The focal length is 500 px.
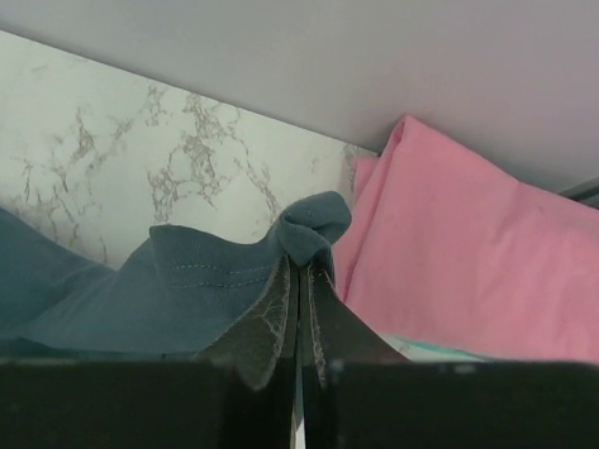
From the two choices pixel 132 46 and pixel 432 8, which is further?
pixel 132 46

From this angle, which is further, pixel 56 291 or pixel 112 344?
pixel 56 291

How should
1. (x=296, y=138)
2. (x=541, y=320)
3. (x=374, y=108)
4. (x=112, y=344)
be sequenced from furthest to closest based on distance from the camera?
(x=296, y=138)
(x=374, y=108)
(x=541, y=320)
(x=112, y=344)

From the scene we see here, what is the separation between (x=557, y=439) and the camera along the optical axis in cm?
3.1

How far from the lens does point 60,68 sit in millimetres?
447

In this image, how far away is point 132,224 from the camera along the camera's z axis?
1.415 ft

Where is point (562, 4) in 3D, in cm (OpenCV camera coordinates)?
(17.5, -14.6, 31.6)

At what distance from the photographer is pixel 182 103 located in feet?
1.569

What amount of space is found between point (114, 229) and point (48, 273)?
80 millimetres

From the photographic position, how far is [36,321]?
343mm

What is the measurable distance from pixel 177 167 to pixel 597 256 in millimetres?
384

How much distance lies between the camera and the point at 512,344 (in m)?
0.413

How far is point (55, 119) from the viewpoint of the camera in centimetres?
43.3

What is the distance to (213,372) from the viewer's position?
36 mm

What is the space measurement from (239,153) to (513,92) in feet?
0.831

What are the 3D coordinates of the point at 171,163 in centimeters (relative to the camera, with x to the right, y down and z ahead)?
(-11.8, -5.7, 45.8)

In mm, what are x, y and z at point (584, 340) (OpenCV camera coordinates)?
(240, 98, 415)

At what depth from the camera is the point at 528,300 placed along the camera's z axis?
41.7cm

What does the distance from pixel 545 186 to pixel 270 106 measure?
1.041 ft

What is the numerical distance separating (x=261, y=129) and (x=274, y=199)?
0.245 feet

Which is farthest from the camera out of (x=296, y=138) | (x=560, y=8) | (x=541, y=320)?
(x=296, y=138)

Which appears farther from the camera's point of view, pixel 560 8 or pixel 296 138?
pixel 296 138

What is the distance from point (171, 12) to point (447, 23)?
214 mm
